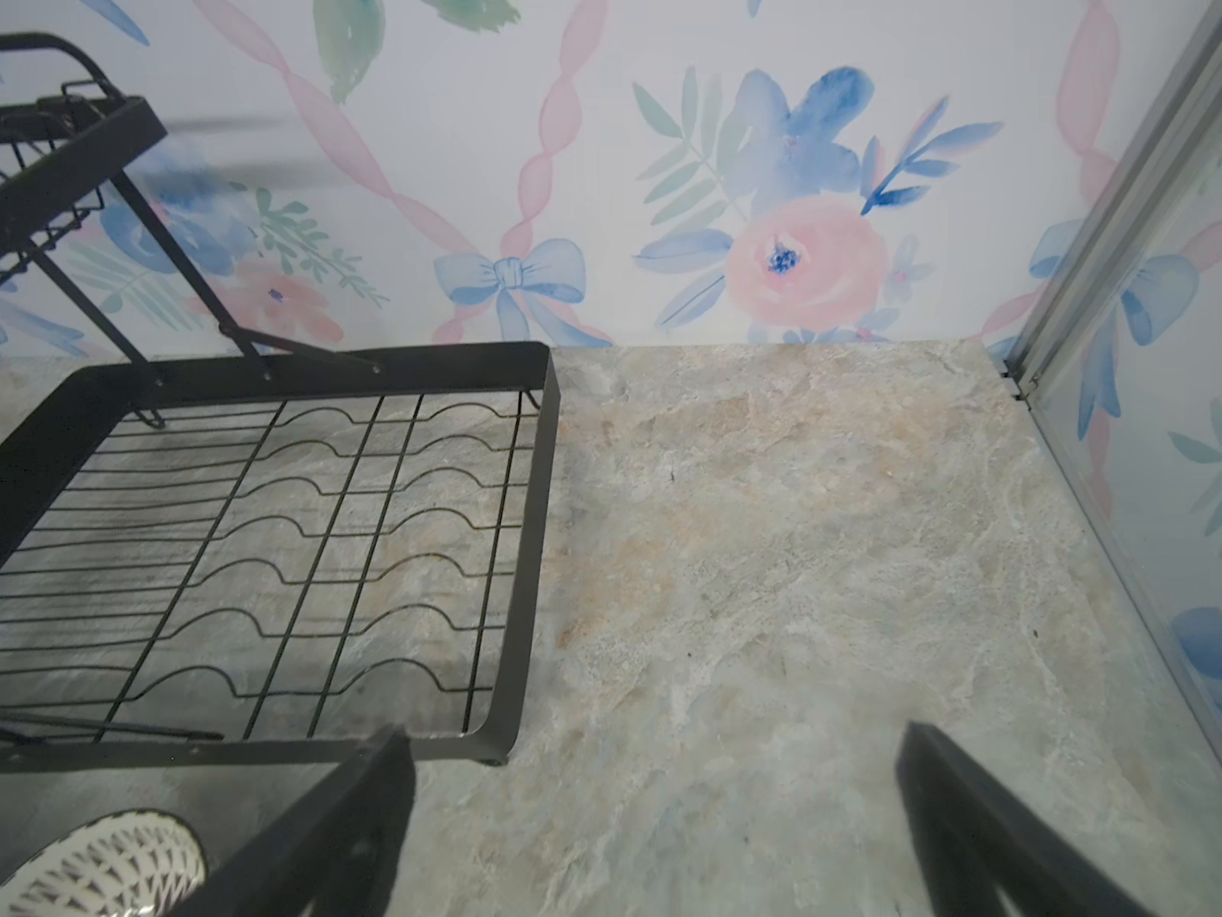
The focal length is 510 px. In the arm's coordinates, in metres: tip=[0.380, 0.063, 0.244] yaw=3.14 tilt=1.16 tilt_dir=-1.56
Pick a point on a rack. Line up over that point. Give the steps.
Rack: at (531, 556)
Spot straight below the gripper: (670, 859)
Gap right in the picture ≈ -0.086 m
Gap up in the picture ≈ 0.147 m
Picture right, in the arm's axes = (cos(yaw), sin(yaw)) = (cos(3.14), sin(3.14)) = (-1.000, 0.002)
Picture up, in the arm's axes = (-sin(yaw), cos(yaw)) = (-0.002, -1.000)
Move = gap right * picture right + gap up * picture up = -0.086 * (-1.000, 0.002) + 0.147 * (-0.002, -1.000) = (0.086, -0.147) m
Goal = tip + move = (0.380, 0.063) + (0.086, -0.147) = (0.466, -0.084) m
Distance to move = sqrt(0.086^2 + (-0.147)^2) = 0.170 m
Already lined up (within 0.02 m)? 0.170 >= 0.02, so no
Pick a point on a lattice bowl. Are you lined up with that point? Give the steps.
Lattice bowl: at (98, 862)
Spot straight below the gripper: (670, 859)
Gap right in the picture ≈ -0.283 m
Gap up in the picture ≈ -0.001 m
Picture right, in the arm's axes = (cos(yaw), sin(yaw)) = (cos(3.14), sin(3.14)) = (-1.000, 0.002)
Picture up, in the arm's axes = (-sin(yaw), cos(yaw)) = (-0.002, -1.000)
Move = gap right * picture right + gap up * picture up = -0.283 * (-1.000, 0.002) + (-0.001) * (-0.002, -1.000) = (0.283, 0.000) m
Goal = tip + move = (0.380, 0.063) + (0.283, 0.000) = (0.663, 0.063) m
Distance to move = sqrt(0.283^2 + 0.000^2) = 0.283 m
Lined up (within 0.02 m)? 0.283 >= 0.02, so no
